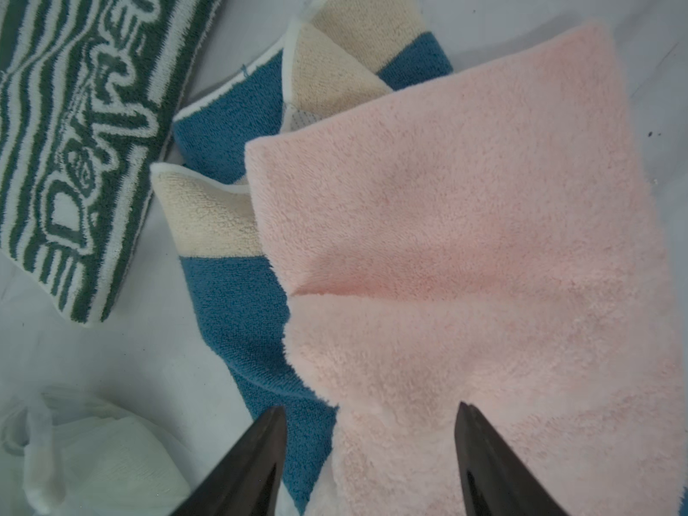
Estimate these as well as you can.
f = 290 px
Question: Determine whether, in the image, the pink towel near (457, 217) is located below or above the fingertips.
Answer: Above.

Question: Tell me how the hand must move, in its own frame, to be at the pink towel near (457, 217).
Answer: Right: 42 mm; up: 39 mm; forward: 79 mm.

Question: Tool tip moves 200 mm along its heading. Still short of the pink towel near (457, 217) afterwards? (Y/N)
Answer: N.

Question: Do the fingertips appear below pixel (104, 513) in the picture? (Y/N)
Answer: N.

